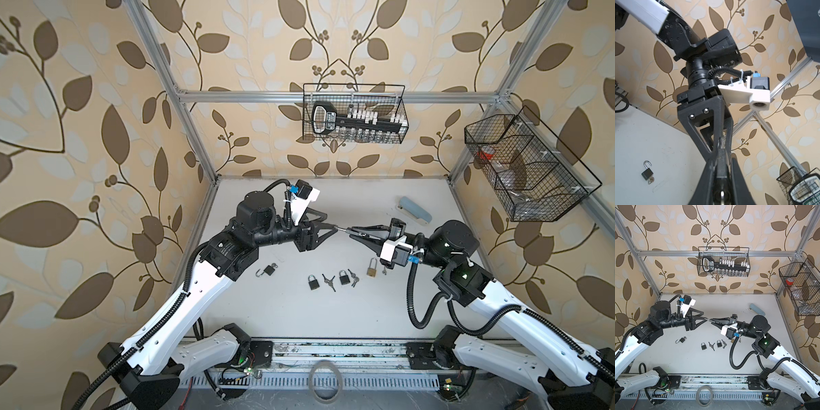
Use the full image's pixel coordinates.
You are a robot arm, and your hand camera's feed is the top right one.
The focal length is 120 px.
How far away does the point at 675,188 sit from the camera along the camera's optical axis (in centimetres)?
49.3

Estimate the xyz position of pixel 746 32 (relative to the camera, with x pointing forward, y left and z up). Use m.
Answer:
(0.636, -0.166, 0.373)

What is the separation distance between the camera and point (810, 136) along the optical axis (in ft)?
1.87

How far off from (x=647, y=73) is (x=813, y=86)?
978 millimetres

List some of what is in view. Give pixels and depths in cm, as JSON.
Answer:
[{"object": "open black padlock", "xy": [647, 173], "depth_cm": 44.8}]

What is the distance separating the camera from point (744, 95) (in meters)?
0.18

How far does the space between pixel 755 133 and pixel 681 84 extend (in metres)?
0.59

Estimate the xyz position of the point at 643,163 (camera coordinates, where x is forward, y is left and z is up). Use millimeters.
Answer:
(474, 292, -223)

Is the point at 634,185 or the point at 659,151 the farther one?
the point at 659,151

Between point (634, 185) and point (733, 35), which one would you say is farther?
point (733, 35)

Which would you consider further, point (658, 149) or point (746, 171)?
point (746, 171)

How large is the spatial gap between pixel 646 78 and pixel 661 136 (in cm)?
30.4

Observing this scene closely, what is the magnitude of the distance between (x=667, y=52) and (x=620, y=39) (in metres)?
0.20

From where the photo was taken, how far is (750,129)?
0.86 m

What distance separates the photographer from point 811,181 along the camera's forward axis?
38.2 centimetres

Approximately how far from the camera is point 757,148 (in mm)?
744

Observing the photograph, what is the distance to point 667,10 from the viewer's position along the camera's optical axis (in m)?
0.22

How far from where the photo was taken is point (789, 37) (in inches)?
27.60
